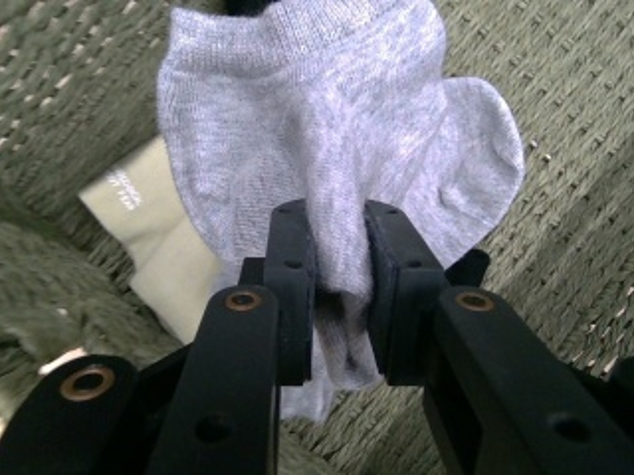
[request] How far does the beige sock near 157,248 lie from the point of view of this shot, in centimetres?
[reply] Approximately 17.5 cm
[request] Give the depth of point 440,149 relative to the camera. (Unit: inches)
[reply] Approximately 6.8 in
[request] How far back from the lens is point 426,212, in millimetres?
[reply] Approximately 175 mm
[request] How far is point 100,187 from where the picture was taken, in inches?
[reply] Approximately 7.1 in
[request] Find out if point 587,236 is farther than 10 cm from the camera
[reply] Yes
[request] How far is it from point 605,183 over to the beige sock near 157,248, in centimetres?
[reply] Approximately 21.7 cm
